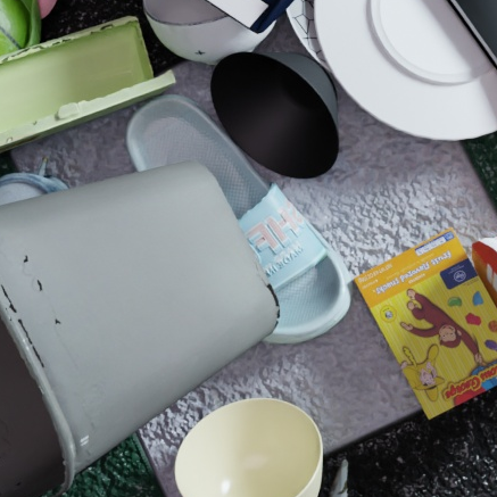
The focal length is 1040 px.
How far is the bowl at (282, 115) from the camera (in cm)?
85.4
